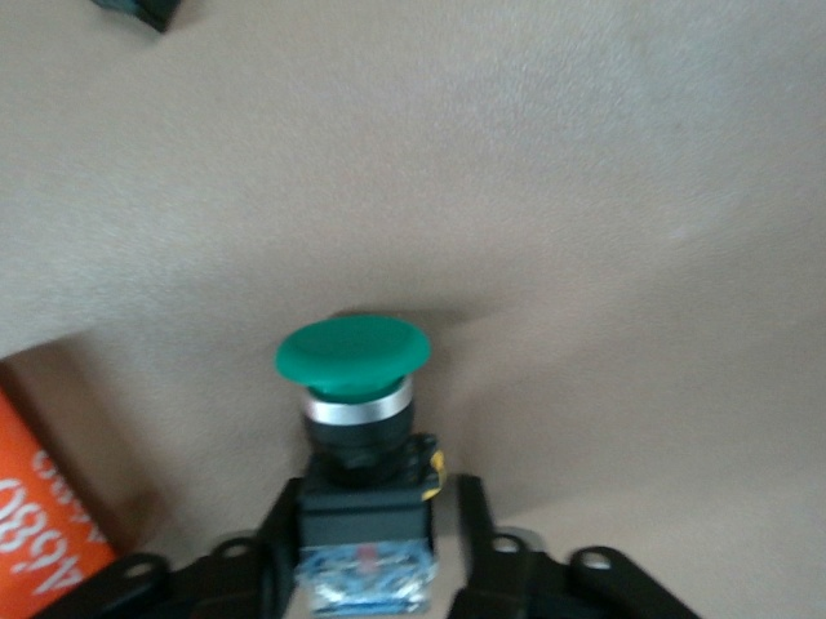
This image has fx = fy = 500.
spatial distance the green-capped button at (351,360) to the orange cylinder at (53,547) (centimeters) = 10
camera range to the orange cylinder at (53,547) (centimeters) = 14
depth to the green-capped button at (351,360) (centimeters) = 12
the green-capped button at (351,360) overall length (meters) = 0.04
